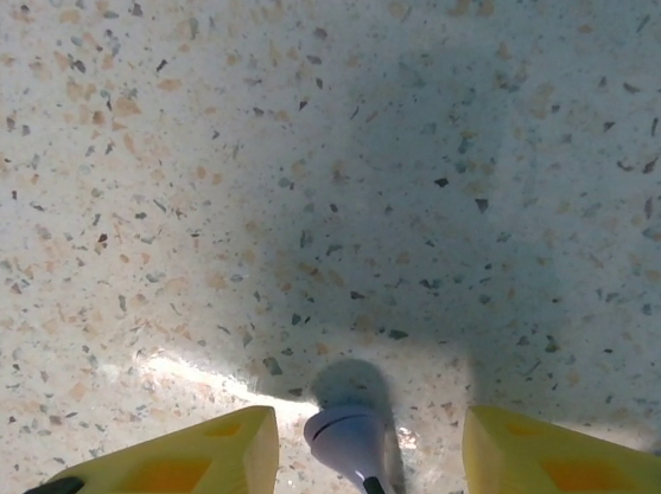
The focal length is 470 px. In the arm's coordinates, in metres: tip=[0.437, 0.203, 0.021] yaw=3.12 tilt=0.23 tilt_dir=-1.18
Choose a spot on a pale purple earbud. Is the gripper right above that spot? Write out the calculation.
Pale purple earbud: at (351, 444)
Spot straight below the gripper: (369, 428)
Error right in the image ≈ -0.003 m
Error up in the image ≈ -0.001 m
Image right, in the arm's axes = (cos(yaw), sin(yaw)) = (cos(3.12), sin(3.12)) = (-1.000, 0.022)
Image up, in the arm's axes = (-sin(yaw), cos(yaw)) = (-0.022, -1.000)
Move = error right × image right + error up × image up = -0.003 × (-1.000, 0.022) + (-0.001) × (-0.022, -1.000) = (0.003, 0.001) m
New position = tip + move = (0.437, 0.203) + (0.003, 0.001) = (0.440, 0.204) m
Length of the move = √(0.003² + 0.001²) = 0.003 m
Lined up (within 0.02 m)? 0.003 < 0.02, so yes
